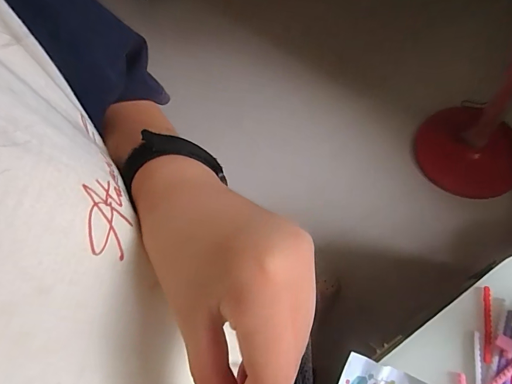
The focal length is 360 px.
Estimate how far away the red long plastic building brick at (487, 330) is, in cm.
46.8
